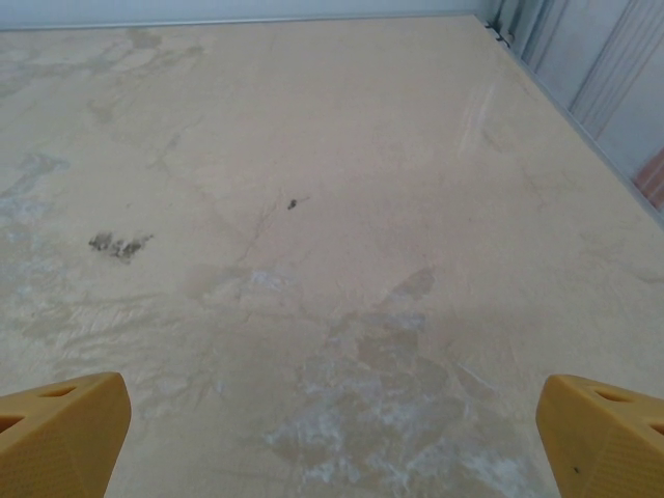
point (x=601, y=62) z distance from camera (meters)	0.359
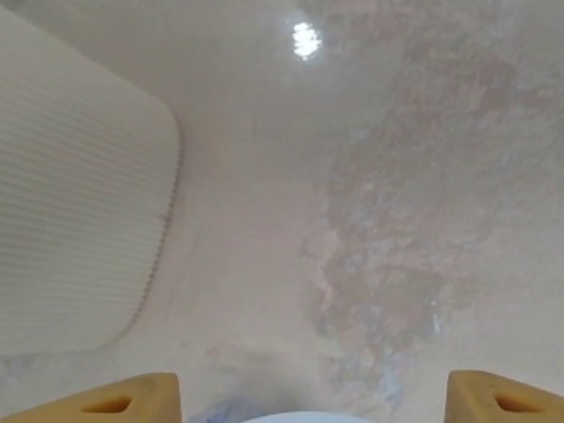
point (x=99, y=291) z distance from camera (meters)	0.442
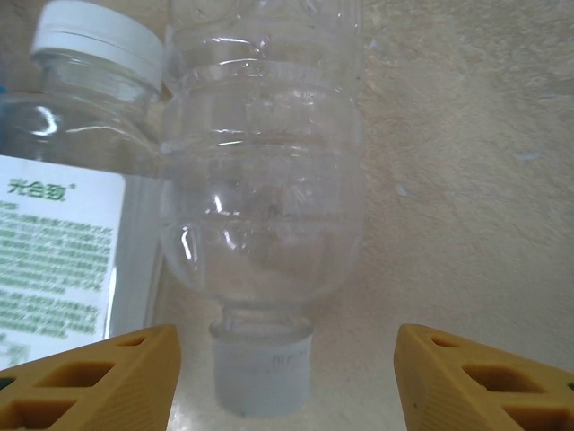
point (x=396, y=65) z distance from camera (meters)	0.146
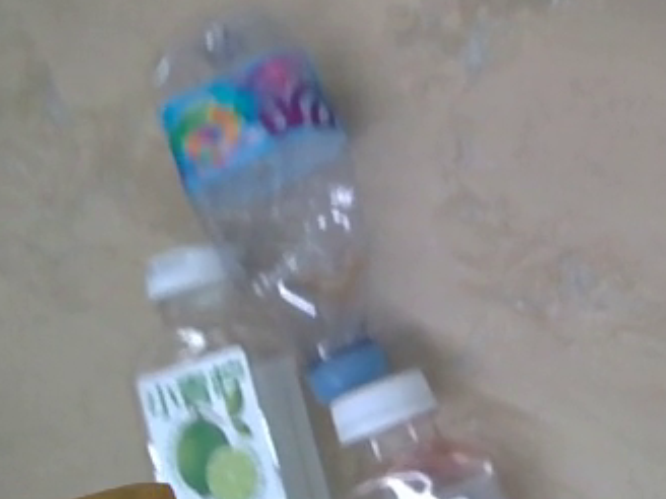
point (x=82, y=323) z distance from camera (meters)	0.414
